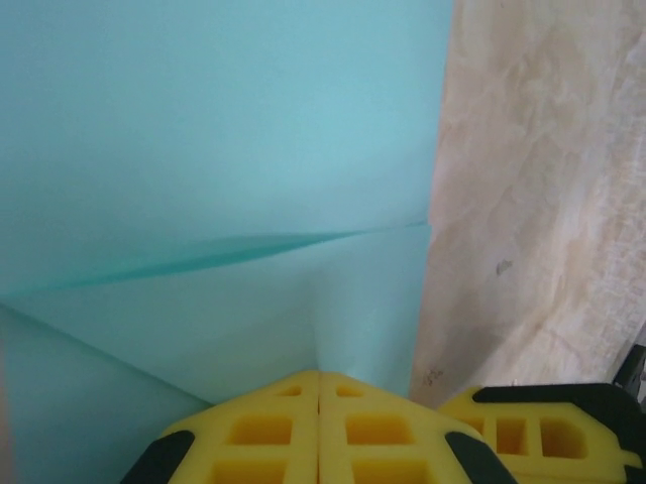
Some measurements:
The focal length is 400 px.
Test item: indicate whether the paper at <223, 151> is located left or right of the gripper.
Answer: Left.
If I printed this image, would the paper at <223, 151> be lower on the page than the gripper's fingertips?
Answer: No.
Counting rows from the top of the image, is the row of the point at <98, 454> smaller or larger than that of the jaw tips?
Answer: Larger.
